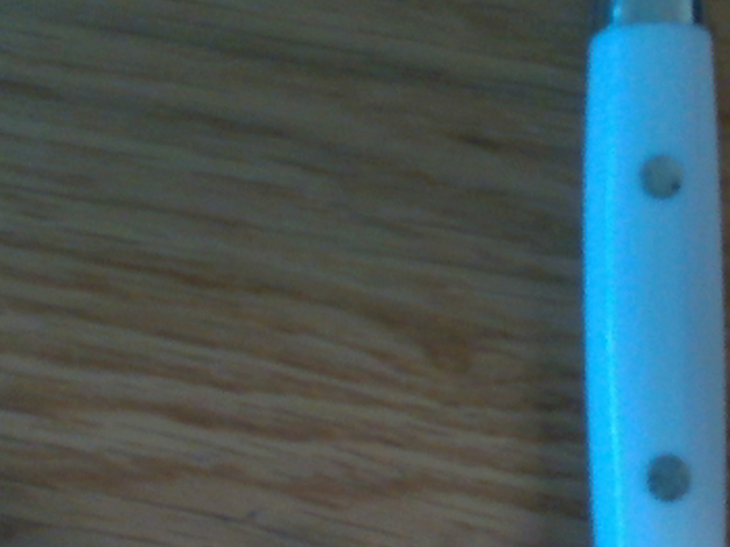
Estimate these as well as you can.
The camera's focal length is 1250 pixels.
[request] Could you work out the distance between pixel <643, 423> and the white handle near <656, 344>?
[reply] Approximately 1 centimeter.
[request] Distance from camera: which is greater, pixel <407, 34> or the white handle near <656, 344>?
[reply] Pixel <407, 34>.
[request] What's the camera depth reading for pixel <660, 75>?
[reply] Approximately 15 centimeters.
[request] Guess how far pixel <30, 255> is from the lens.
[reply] Approximately 16 centimeters.
